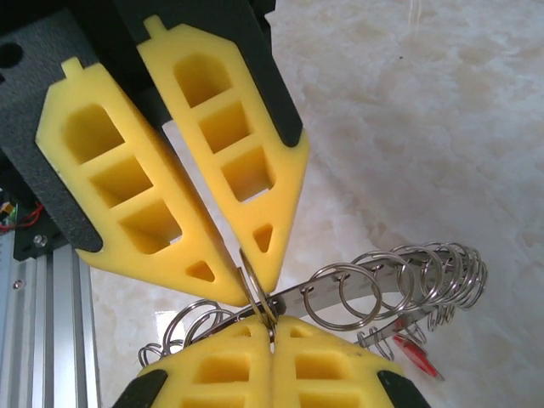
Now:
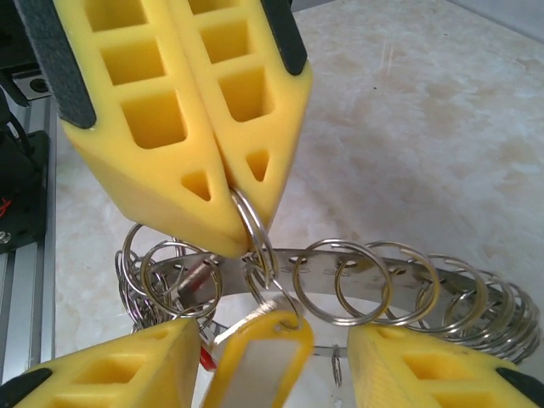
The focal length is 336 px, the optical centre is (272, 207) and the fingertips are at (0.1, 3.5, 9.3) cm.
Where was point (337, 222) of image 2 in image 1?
[363, 212]
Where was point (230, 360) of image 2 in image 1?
out of view
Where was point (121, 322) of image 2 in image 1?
[154, 321]
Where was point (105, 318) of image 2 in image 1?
[139, 317]
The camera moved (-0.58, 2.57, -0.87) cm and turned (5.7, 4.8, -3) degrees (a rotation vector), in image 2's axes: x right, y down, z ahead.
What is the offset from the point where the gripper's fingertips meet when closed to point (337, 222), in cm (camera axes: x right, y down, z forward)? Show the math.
Same point in image 1: (363, 212)
Lens distortion: small
Corrected for the turn = (363, 212) rotated by (-5.7, -4.8, 3) degrees = (333, 249)
Shift in y = 249 - 222 = 27 px
Pixels from centre = 249 - 207 = 42 px
Depth = (focal length · move down - pixels from centre · move ahead) / shift = (336 · 2.57 - 42 · (-0.87)) / 27 = (863.52 - (-36.54)) / 27 = 900.06 / 27 = 33.3 cm
Right of the camera = (x - centre x) · depth / focal length = (337 - 272) · 33.3 / 336 = 6.4 cm
Down from the camera = (y - centre y) · depth / focal length = (222 - 207) · 33.3 / 336 = 1.5 cm
Offset = (right, down, depth) - fingertips = (6.4, 1.5, 33.3) - (0.1, 3.5, 9.3) = (6.3, -2.0, 24.0) cm
Between the fingers? no
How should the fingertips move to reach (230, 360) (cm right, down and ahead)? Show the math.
Same point in image 1: out of view, so can't triangulate
Estimated depth ≈ 8.0 cm
Right of the camera = (x - centre x) · depth / focal length = (230 - 272) · 8.0 / 336 = -1.0 cm
Down from the camera = (y - centre y) · depth / focal length = (360 - 207) · 8.0 / 336 = 3.6 cm
Offset = (right, down, depth) - fingertips = (-1.0, 3.6, 8.0) - (0.1, 3.5, 9.3) = (-1.1, 0.1, -1.3) cm
Between the fingers? yes
